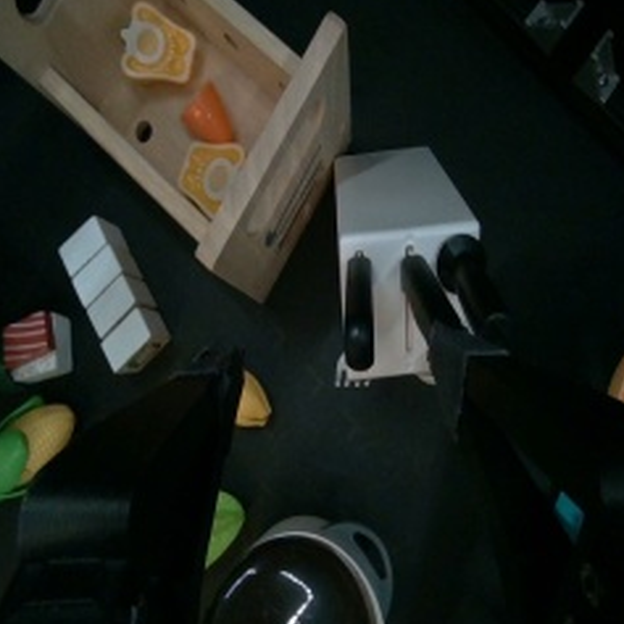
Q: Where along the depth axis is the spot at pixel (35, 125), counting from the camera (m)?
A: 0.382
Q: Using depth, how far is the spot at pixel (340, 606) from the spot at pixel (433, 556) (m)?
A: 0.092
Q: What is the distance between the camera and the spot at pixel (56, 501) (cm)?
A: 7.2
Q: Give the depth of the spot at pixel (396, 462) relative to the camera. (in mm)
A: 329
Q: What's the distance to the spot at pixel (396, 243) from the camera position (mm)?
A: 206
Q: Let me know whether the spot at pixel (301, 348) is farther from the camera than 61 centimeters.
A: No
